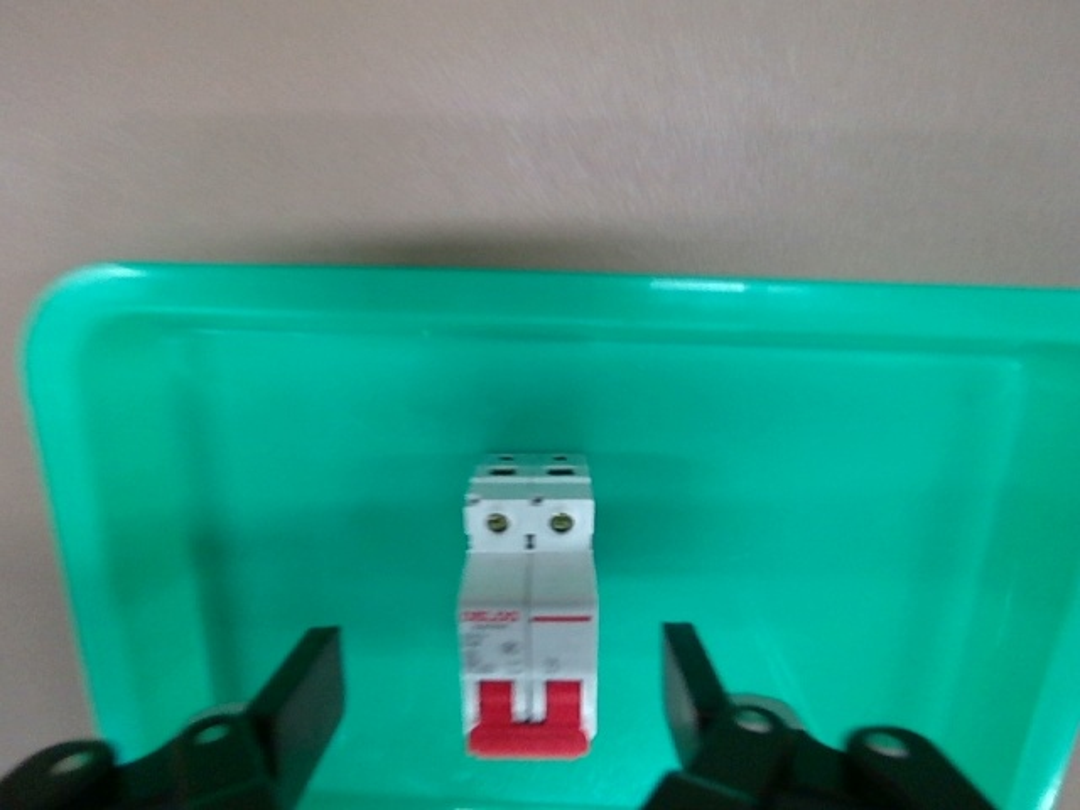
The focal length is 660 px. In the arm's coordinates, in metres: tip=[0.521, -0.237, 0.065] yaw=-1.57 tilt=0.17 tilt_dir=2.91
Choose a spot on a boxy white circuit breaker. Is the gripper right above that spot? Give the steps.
Boxy white circuit breaker: at (529, 621)
Going straight down, the gripper lands at: (501, 638)
Gap right in the picture ~ 0.007 m
Gap up in the picture ~ 0.004 m
Picture right, in the arm's axes = (cos(yaw), sin(yaw)) = (cos(-1.57), sin(-1.57)) = (0.001, -1.000)
Picture up, in the arm's axes = (-sin(yaw), cos(yaw)) = (1.000, 0.001)
Move = gap right * picture right + gap up * picture up = 0.007 * (0.001, -1.000) + 0.004 * (1.000, 0.001) = (0.004, -0.007) m
Goal = tip + move = (0.521, -0.237) + (0.004, -0.007) = (0.525, -0.244) m
Length of the move = sqrt(0.004**2 + (-0.007)**2) = 0.008 m
Lined up (within 0.02 m)? 0.008 < 0.02, so yes
